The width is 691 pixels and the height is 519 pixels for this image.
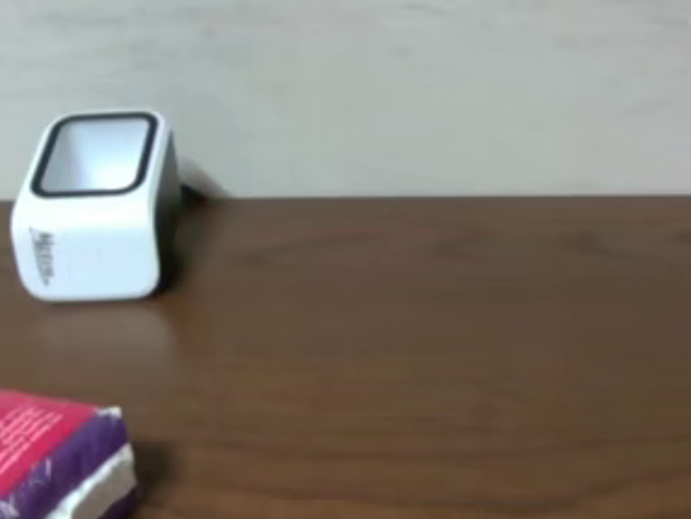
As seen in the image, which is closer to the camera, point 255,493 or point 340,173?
point 255,493

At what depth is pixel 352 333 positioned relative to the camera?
444 mm

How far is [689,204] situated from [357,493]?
1.206ft

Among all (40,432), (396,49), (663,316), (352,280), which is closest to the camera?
(40,432)

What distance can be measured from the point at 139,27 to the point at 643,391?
0.42 meters

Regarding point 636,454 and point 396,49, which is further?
point 396,49

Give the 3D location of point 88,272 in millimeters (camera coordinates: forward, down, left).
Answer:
(481, 9, 154)

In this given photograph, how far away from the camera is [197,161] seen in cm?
61.6

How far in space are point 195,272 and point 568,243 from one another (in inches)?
9.77

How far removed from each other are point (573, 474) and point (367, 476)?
9.0 cm

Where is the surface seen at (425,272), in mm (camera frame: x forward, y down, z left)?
(499, 9, -52)

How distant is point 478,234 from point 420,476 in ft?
0.79

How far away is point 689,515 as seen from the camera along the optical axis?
1.008 feet

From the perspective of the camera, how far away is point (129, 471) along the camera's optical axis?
31.5 centimetres

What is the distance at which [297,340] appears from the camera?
1.446 ft

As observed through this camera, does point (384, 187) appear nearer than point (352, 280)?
No

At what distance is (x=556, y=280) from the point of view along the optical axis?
48.2cm

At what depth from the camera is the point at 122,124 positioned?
1.730 feet

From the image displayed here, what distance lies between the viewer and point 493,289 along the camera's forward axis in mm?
475

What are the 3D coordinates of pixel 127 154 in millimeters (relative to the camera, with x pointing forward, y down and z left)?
(512, -66, 138)

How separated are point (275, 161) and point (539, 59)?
20.7cm

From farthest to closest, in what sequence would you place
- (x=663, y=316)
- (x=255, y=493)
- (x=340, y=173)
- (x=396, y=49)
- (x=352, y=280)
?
(x=340, y=173)
(x=396, y=49)
(x=352, y=280)
(x=663, y=316)
(x=255, y=493)

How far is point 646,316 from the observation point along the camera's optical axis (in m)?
0.44
